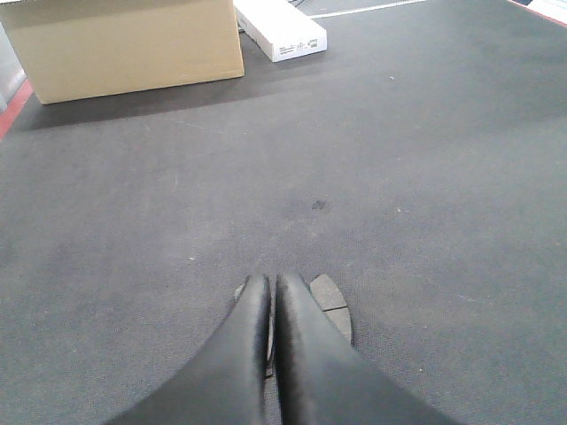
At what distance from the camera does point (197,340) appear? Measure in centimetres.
45.1 cm.
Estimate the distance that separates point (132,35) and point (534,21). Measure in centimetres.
92.4 cm.
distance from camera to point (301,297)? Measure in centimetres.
10.4 cm.
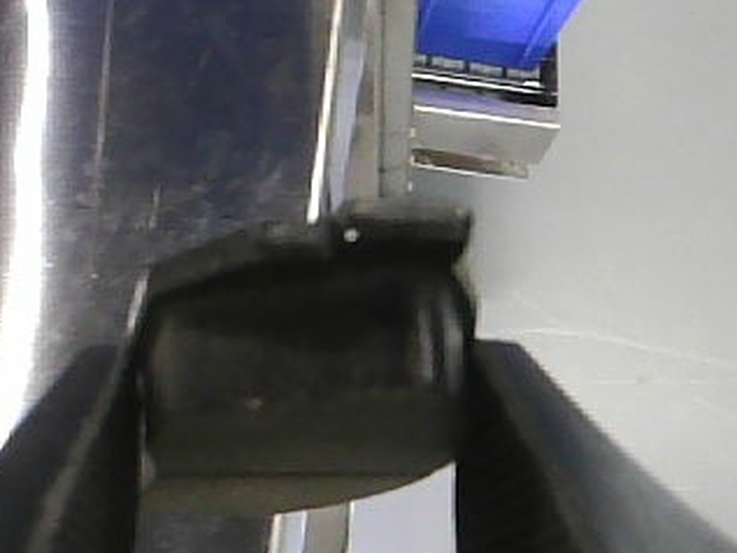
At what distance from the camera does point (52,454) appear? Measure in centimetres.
9.2 cm.
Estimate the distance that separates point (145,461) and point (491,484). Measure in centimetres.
3.8 cm.
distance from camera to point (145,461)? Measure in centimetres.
12.6 cm.
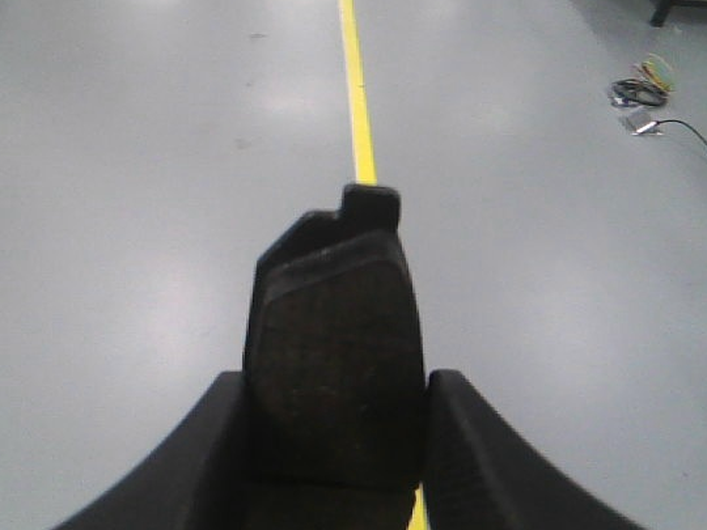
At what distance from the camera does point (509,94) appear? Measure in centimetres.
227.3 cm.
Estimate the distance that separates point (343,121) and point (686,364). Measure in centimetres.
115.2 cm.
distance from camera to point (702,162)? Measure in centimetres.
209.2 cm.
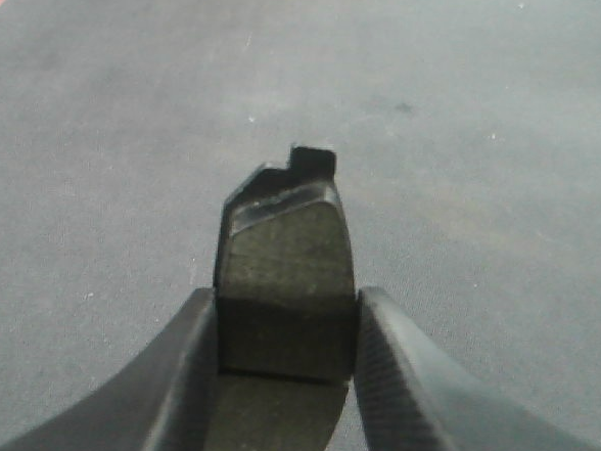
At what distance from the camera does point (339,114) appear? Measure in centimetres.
57.4 cm.
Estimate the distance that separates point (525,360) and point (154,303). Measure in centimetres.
28.0 cm.
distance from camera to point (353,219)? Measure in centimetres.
46.0 cm.
